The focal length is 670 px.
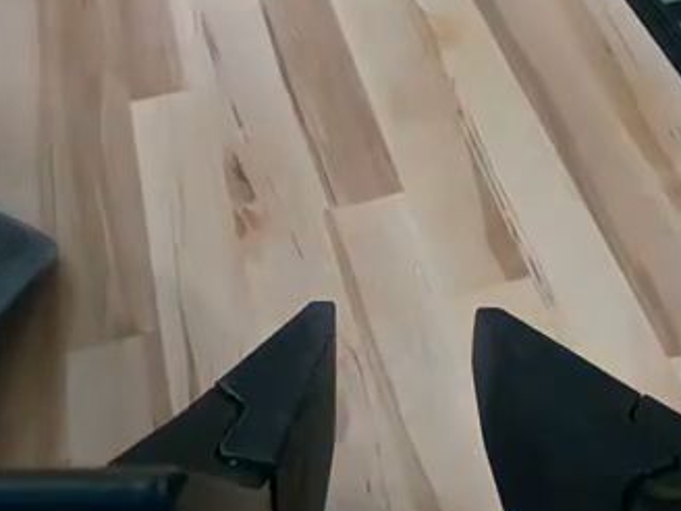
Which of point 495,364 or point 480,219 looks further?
point 480,219

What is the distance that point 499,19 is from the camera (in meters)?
0.409

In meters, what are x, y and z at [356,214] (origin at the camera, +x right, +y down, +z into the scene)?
(0.008, -0.021, 0.343)

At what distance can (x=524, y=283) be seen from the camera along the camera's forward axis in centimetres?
32.2

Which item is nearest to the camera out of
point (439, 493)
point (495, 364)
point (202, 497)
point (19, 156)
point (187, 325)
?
point (202, 497)

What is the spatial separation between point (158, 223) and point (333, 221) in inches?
3.48

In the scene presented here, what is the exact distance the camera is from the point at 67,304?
32.3 cm

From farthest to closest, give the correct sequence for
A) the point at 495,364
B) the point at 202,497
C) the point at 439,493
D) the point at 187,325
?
the point at 187,325 > the point at 439,493 > the point at 495,364 > the point at 202,497

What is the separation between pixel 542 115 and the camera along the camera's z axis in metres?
0.371

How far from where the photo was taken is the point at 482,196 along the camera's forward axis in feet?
1.138

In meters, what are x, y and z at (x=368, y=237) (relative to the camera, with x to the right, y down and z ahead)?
(0.014, -0.009, 0.337)

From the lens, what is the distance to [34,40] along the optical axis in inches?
16.11

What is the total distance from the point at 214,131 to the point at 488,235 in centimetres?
16.0

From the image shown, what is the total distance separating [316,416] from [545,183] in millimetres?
295

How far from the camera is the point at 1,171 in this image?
36.1 centimetres

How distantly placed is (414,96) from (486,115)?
0.140ft

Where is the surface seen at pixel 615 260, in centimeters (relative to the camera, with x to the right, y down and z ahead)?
(13.5, 0.2, 32.7)

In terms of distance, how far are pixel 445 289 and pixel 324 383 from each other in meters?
0.239

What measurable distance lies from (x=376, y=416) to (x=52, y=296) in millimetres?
164

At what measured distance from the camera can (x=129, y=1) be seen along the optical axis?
0.425m

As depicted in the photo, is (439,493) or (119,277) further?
(119,277)

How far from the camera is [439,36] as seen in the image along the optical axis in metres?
0.404

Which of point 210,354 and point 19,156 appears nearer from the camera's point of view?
point 210,354
